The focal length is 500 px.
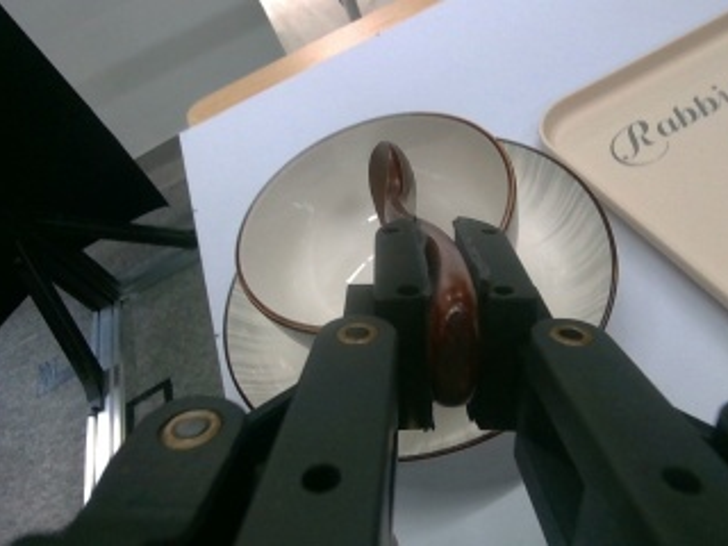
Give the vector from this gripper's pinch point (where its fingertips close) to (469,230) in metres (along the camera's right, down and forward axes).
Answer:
(0.012, -0.005, 0.009)

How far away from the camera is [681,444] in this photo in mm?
53

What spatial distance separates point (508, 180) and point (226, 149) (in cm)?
29.3

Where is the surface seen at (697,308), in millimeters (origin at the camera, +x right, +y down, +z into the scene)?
(141, 15, 197)

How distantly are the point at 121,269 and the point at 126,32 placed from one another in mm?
724

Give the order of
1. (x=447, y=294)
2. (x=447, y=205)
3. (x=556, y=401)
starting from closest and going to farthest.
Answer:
(x=556, y=401) < (x=447, y=294) < (x=447, y=205)

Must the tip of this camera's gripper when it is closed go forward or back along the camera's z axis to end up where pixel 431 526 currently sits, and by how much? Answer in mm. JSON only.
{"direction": "forward", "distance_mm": 75}

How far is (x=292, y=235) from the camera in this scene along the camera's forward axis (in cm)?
23.2

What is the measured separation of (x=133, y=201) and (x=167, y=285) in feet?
0.79

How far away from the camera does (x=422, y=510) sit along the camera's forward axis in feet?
0.61

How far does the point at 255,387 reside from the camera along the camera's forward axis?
21.5cm

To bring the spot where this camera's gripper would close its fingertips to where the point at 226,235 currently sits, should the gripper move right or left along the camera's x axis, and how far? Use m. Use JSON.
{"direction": "left", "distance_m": 0.104}

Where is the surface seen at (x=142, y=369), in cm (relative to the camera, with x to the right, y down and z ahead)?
(-53.4, 23.4, 123.8)

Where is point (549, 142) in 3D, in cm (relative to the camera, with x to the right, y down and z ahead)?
(10.5, -7.4, 27.1)

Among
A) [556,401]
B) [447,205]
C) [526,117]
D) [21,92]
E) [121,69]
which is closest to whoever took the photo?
[556,401]

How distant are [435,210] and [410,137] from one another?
0.117 ft

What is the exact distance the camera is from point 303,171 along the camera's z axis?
23.4 cm

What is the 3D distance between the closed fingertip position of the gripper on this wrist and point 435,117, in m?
0.13

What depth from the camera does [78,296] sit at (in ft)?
4.53

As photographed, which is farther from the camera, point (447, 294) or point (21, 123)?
point (21, 123)

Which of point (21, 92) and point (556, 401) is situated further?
point (21, 92)

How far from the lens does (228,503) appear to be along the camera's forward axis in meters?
0.06

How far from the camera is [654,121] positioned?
0.877 feet

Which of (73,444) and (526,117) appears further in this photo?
(73,444)

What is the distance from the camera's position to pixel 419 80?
14.94 inches

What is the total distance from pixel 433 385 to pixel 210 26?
1.83m
